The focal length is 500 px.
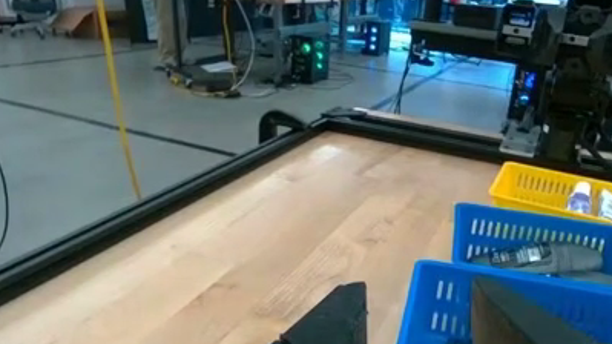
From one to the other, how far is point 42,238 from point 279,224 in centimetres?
195.1

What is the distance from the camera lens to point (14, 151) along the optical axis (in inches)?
122.89

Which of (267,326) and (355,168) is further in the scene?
(355,168)

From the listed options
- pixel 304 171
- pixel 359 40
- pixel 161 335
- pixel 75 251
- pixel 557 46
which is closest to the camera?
pixel 161 335

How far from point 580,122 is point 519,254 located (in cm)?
35.8

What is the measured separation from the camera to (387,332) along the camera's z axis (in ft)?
1.167

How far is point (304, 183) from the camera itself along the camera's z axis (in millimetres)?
616

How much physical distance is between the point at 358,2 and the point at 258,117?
2267mm

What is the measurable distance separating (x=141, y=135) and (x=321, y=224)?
3.184 metres

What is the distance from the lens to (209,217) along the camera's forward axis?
52.5 centimetres

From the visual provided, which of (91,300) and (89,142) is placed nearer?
(91,300)

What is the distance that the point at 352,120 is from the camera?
32.38 inches

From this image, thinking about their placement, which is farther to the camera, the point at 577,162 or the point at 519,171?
the point at 577,162

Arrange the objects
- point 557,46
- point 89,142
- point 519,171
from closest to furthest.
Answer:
point 557,46, point 519,171, point 89,142

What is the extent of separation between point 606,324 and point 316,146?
1.654 ft

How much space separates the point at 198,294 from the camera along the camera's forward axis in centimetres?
39.9

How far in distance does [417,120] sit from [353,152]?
7.28 inches

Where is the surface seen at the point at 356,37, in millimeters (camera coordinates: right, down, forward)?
(597, -1535, 5782)

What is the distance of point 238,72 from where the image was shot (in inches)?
200.66

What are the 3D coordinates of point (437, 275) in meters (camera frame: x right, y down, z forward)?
(0.094, 0.073, 0.340)

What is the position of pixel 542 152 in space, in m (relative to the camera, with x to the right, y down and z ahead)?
(0.344, -0.029, 0.689)

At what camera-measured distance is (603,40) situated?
0.449 meters

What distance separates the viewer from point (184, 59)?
5263mm
